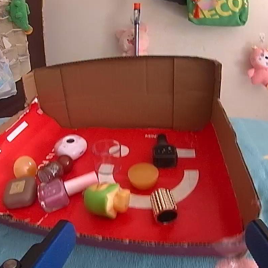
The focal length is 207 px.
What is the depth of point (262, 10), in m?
0.84
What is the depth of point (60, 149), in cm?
28.8
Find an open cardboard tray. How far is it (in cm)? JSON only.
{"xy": [236, 164], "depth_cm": 19.8}
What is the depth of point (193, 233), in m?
0.20
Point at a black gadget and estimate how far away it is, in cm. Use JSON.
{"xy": [164, 153], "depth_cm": 28.9}
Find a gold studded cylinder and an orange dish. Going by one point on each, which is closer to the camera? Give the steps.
Gold studded cylinder: pixel (164, 205), depth ≈ 20.0 cm
Orange dish: pixel (143, 176), depth ≈ 25.0 cm
Comparison: 20.0 < 25.0
Closer: gold studded cylinder
